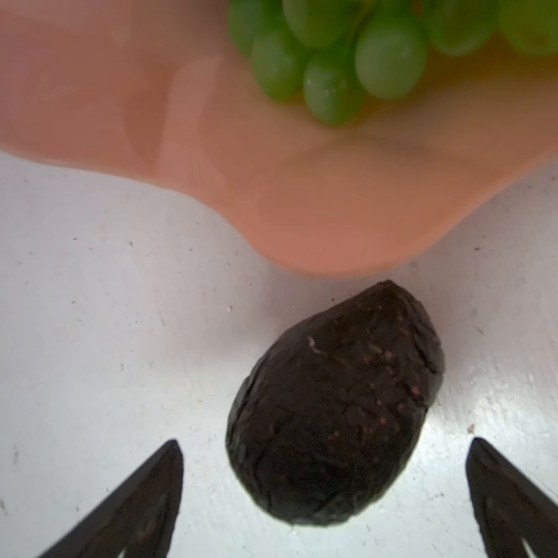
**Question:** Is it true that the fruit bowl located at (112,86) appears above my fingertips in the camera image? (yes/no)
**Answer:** Yes.

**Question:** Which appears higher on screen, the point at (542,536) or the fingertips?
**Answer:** The fingertips.

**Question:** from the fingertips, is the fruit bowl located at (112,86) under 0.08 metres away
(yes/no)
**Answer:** No.

